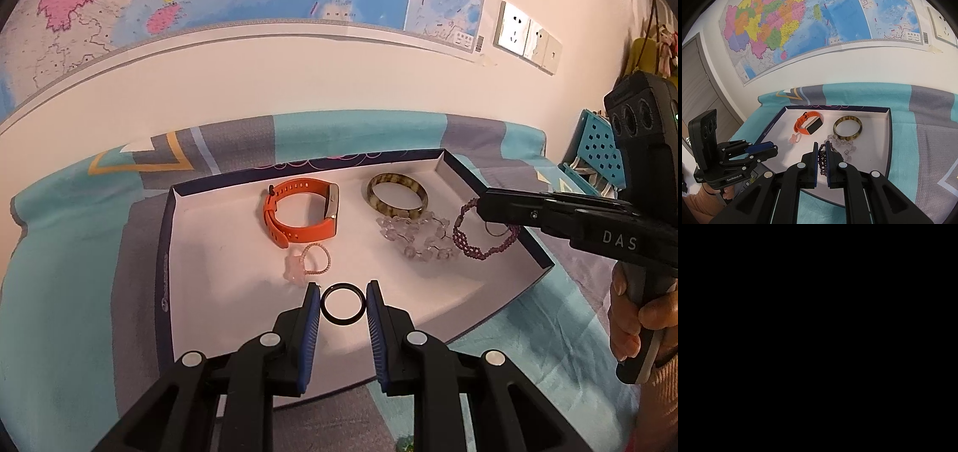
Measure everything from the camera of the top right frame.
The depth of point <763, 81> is 44.6 centimeters.
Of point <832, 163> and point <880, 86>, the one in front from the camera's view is point <832, 163>.
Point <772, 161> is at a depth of 21.6 centimeters.
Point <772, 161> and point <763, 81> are 40.7 centimeters apart.
